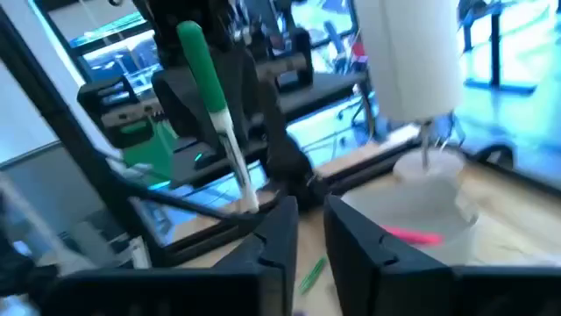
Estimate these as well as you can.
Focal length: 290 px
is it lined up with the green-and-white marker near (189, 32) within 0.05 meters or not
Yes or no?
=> no
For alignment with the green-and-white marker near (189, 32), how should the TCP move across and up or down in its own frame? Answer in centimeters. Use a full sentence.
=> To line the gripper up with the green-and-white marker near (189, 32) in its own frame, it should move 5.7 centimeters left and 6.5 centimeters up.
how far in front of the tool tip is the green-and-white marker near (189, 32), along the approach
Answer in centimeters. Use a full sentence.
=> To be level with the green-and-white marker near (189, 32), the gripper must still advance 5.6 centimeters.
